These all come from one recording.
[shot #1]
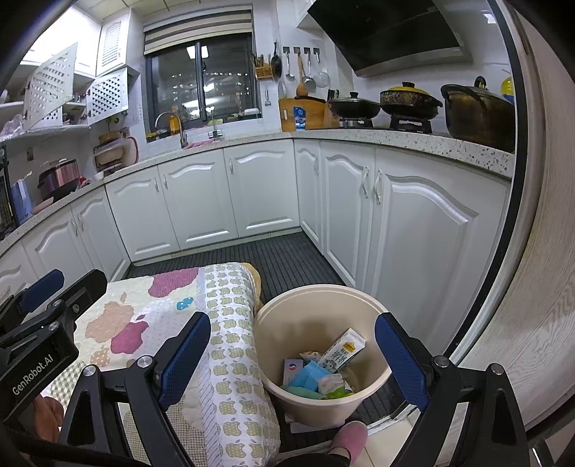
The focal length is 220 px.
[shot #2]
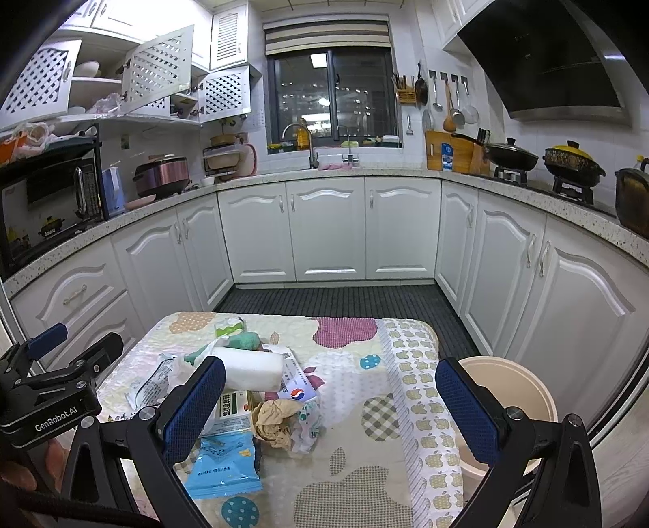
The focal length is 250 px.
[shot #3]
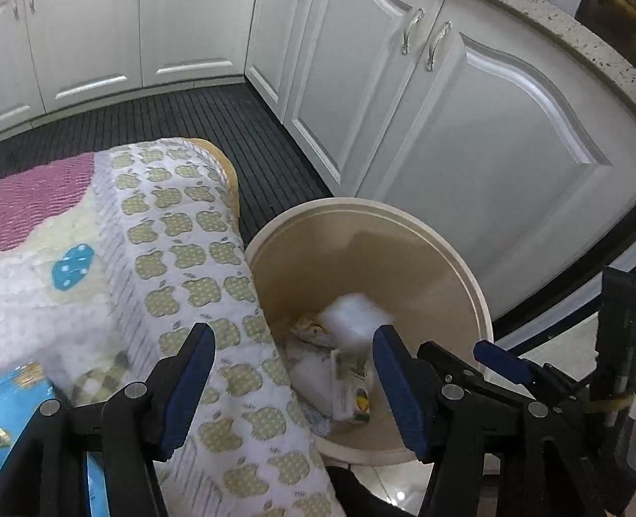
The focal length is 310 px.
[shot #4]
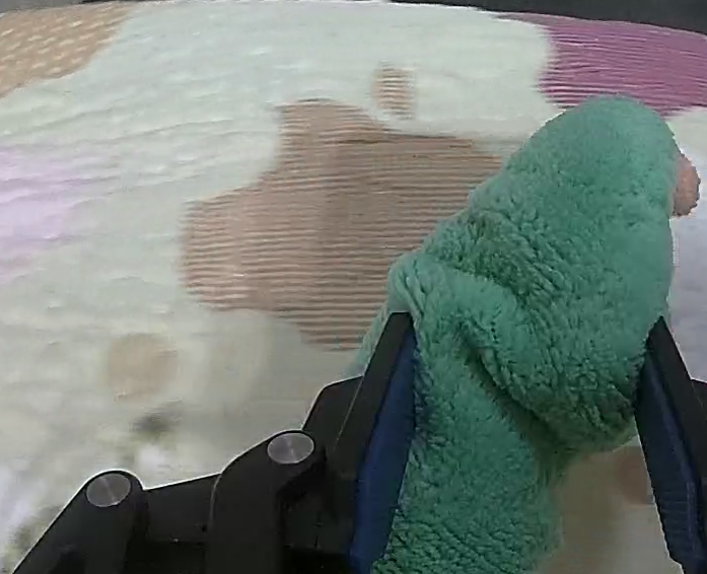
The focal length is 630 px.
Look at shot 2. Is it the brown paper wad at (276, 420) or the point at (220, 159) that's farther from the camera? The point at (220, 159), by depth.
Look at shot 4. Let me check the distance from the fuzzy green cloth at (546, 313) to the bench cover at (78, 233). I get 205 millimetres.
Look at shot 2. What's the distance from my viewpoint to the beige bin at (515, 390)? It's 378 millimetres away.
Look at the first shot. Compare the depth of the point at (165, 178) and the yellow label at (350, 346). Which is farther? The farther one is the point at (165, 178).
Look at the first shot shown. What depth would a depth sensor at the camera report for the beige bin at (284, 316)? Roughly 462 millimetres from the viewpoint.
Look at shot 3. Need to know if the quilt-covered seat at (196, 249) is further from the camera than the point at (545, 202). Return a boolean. false
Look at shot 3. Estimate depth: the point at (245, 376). The depth is 150 millimetres.
